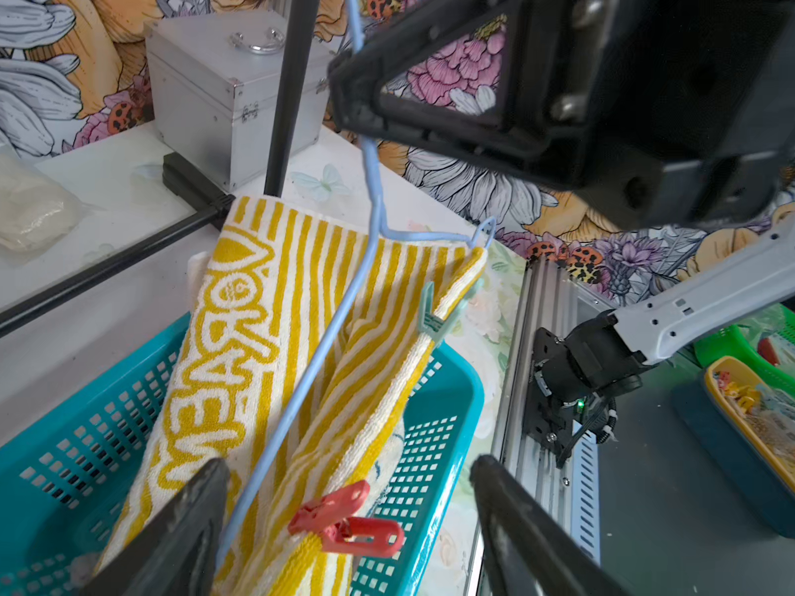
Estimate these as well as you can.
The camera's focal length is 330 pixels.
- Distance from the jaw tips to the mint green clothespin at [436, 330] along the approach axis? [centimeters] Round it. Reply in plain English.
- Only counting the approach direction, the mint green clothespin at [436, 330] is forward of the fingertip plane by 10 cm.
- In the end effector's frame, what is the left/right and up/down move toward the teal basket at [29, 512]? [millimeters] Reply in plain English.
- To line the gripper up with the teal basket at [29, 512] in its own frame, it should move 219 mm to the left and 140 mm down.
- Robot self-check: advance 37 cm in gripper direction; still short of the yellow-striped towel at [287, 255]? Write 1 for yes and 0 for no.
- 0
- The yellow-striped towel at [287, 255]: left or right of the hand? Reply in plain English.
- In the photo, the yellow-striped towel at [287, 255] is found to the left of the gripper.
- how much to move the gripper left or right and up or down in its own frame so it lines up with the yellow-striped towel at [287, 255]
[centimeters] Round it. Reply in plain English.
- Aligning the claw with the yellow-striped towel at [287, 255] in the gripper's own frame takes 6 cm to the left and 3 cm down.
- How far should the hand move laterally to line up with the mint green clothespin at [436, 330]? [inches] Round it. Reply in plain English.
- The side-to-side move that centers the gripper on the mint green clothespin at [436, 330] is 2 in to the right.
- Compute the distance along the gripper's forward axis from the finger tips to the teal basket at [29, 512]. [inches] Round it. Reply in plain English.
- The teal basket at [29, 512] lies ahead of the gripper tips, along the gripper axis, by 3 in.
